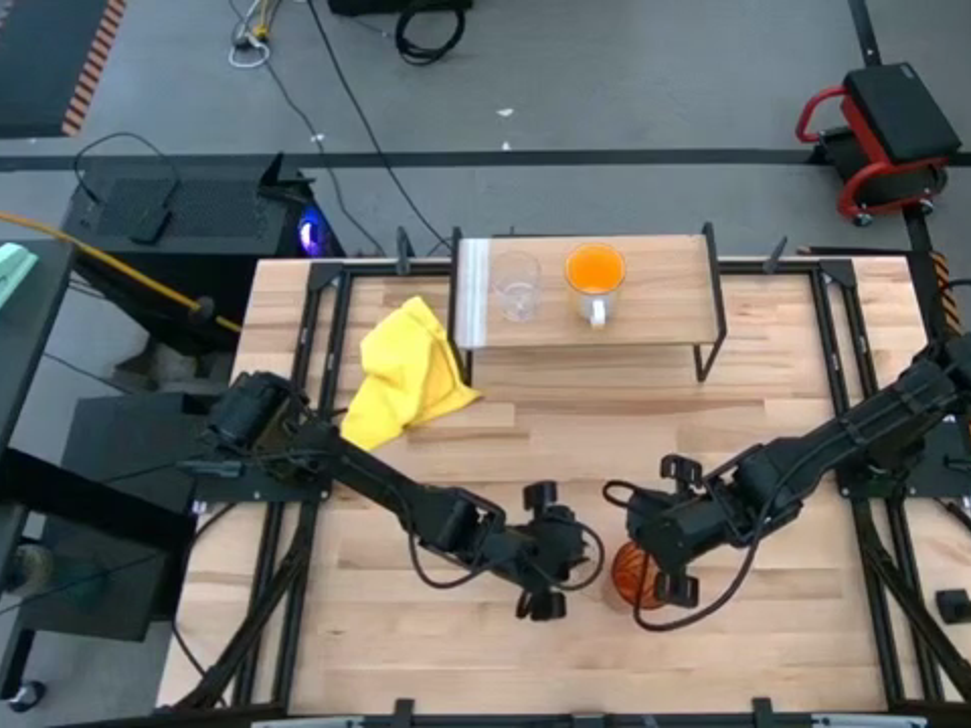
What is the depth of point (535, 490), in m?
0.89
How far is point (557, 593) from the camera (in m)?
0.82
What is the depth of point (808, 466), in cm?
63.7
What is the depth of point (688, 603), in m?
0.74
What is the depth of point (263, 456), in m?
0.67
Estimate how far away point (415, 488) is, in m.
0.73
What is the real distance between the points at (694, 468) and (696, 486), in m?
0.02
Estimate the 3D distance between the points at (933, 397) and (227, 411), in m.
0.70
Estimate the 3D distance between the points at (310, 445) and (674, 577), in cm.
42.7
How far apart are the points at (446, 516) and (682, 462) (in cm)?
29.9
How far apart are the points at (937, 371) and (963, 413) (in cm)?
6.3
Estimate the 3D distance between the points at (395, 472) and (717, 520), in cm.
35.0
